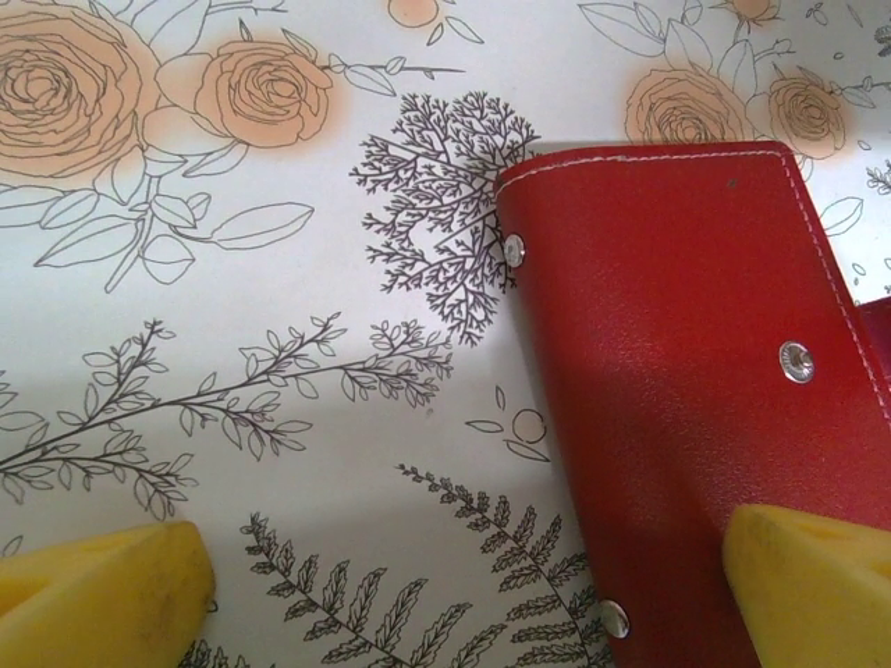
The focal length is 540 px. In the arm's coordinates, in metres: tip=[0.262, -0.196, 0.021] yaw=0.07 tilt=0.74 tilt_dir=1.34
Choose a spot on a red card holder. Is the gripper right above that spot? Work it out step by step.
Red card holder: pixel (678, 260)
Going straight down, the gripper lands at: (444, 527)
Offset right in the picture ≈ 0.045 m
Offset up in the picture ≈ 0.051 m
Picture right, in the arm's axes = (cos(yaw), sin(yaw)) = (cos(0.07), sin(0.07)) = (0.998, 0.070)
Picture up, in the arm's axes = (-sin(yaw), cos(yaw)) = (-0.070, 0.998)
Move = offset right · picture right + offset up · picture up = 0.045 · (0.998, 0.070) + 0.051 · (-0.070, 0.998) = (0.041, 0.054) m
New position = tip + move = (0.262, -0.196) + (0.041, 0.054) = (0.303, -0.142) m
Length of the move = √(0.041² + 0.054²) = 0.068 m
Lined up (within 0.02 m)? 0.068 ≥ 0.02, so no
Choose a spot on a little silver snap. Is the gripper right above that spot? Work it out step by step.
Little silver snap: pixel (515, 249)
Going straight down, the gripper lands at: (444, 527)
Offset right in the picture ≈ 0.012 m
Offset up in the picture ≈ 0.053 m
Picture right, in the arm's axes = (cos(yaw), sin(yaw)) = (cos(0.07), sin(0.07)) = (0.998, 0.070)
Picture up, in the arm's axes = (-sin(yaw), cos(yaw)) = (-0.070, 0.998)
Move = offset right · picture right + offset up · picture up = 0.012 · (0.998, 0.070) + 0.053 · (-0.070, 0.998) = (0.008, 0.054) m
New position = tip + move = (0.262, -0.196) + (0.008, 0.054) = (0.270, -0.142) m
Length of the move = √(0.008² + 0.054²) = 0.055 m
Lined up (within 0.02 m)? 0.055 ≥ 0.02, so no
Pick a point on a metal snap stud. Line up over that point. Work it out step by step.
Metal snap stud: pixel (797, 361)
Going straight down, the gripper lands at: (444, 527)
Offset right in the picture ≈ 0.070 m
Offset up in the picture ≈ 0.031 m
Picture right, in the arm's axes = (cos(yaw), sin(yaw)) = (cos(0.07), sin(0.07)) = (0.998, 0.070)
Picture up, in the arm's axes = (-sin(yaw), cos(yaw)) = (-0.070, 0.998)
Move = offset right · picture right + offset up · picture up = 0.070 · (0.998, 0.070) + 0.031 · (-0.070, 0.998) = (0.068, 0.036) m
New position = tip + move = (0.262, -0.196) + (0.068, 0.036) = (0.330, -0.160) m
Length of the move = √(0.068² + 0.036²) = 0.077 m
Lined up before moving (within 0.02 m)? 0.077 ≥ 0.02, so no
